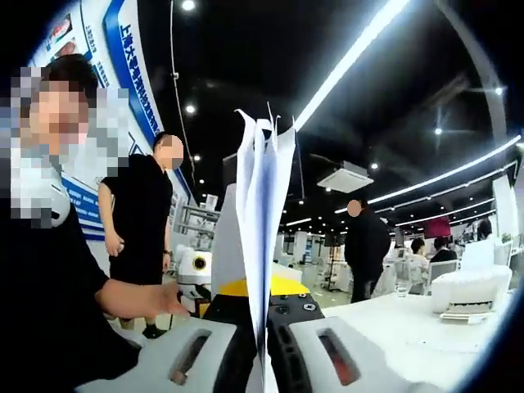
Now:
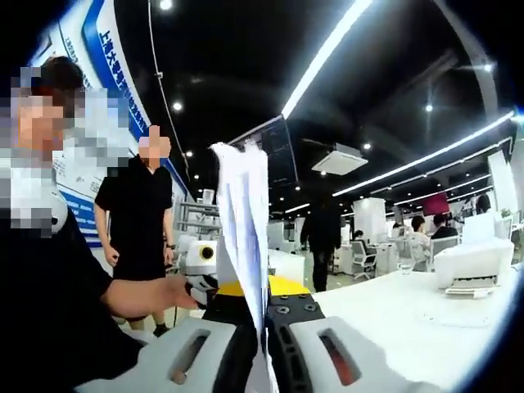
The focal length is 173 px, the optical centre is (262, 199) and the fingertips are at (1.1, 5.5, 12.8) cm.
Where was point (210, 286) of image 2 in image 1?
[200, 295]
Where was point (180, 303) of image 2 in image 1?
[172, 309]
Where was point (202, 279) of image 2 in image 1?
[193, 288]
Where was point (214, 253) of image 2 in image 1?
[207, 263]
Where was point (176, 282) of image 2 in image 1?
[169, 288]
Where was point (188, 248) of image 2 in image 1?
[182, 258]
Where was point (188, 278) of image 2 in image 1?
[180, 287]
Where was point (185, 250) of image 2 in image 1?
[179, 260]
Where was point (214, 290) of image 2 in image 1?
[202, 299]
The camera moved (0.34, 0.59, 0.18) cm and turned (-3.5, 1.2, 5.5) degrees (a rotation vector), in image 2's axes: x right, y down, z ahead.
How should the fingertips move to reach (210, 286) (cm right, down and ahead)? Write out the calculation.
In image 1: (200, 295)
Lens distortion: too large to triangulate
Depth by eye ≈ 23.3 cm
Right of the camera ≈ -7.9 cm
Down from the camera ≈ 13.3 cm
Offset = (right, down, depth) - fingertips = (-7.9, 13.3, 23.3) - (1.1, 5.5, 12.8) = (-9.0, 7.8, 10.5) cm
Between the fingers? no
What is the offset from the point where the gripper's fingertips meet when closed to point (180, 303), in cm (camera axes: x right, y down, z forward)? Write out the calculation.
In image 1: (172, 309)
Lens distortion: too large to triangulate
Depth by eye ≈ 25.5 cm
Right of the camera ≈ -15.4 cm
Down from the camera ≈ 19.6 cm
Offset = (right, down, depth) - fingertips = (-15.4, 19.6, 25.5) - (1.1, 5.5, 12.8) = (-16.5, 14.1, 12.7) cm
Between the fingers? no
